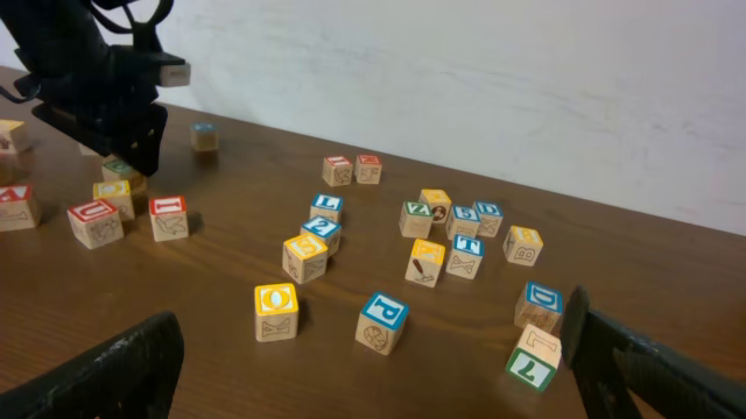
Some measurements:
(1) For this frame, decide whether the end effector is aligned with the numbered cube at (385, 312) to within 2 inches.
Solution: no
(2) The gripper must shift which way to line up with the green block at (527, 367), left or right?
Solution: right
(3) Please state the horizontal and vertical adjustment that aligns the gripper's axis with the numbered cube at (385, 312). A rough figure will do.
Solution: 1 centimeter to the right; 12 centimeters down
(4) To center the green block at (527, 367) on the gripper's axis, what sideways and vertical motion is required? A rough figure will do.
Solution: 12 centimeters right, 16 centimeters down
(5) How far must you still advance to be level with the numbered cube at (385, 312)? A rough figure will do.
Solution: 15 centimeters
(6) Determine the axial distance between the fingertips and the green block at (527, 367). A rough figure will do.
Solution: 14 centimeters
